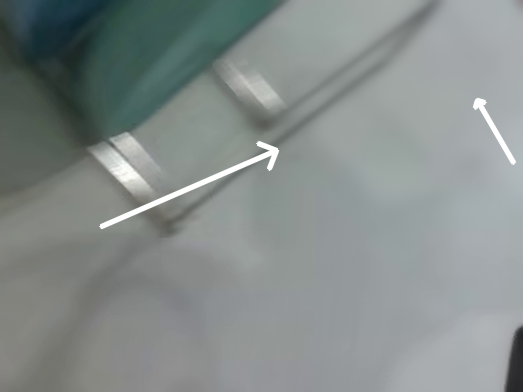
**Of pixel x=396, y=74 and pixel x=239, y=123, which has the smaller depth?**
pixel x=239, y=123

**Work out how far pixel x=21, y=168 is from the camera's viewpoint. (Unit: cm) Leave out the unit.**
33.4

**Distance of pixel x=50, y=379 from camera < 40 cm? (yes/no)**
Yes.

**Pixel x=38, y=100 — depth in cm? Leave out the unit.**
35.2

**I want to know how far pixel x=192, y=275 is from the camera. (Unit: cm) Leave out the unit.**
36.8

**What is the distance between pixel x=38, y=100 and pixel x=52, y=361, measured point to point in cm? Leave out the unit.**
9.8

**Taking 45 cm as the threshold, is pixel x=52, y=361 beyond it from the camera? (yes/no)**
No.

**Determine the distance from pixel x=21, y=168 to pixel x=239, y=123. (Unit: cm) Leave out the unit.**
12.2

